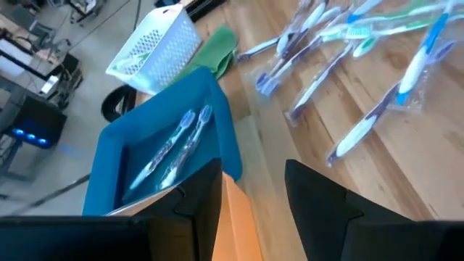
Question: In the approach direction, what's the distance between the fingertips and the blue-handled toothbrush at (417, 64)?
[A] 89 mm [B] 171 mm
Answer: B

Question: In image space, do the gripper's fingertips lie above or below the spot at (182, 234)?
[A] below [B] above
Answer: B

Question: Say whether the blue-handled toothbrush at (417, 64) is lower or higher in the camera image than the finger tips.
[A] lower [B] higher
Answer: B

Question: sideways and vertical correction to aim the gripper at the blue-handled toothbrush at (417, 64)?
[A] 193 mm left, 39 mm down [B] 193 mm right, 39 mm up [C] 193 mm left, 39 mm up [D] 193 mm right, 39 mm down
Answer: B

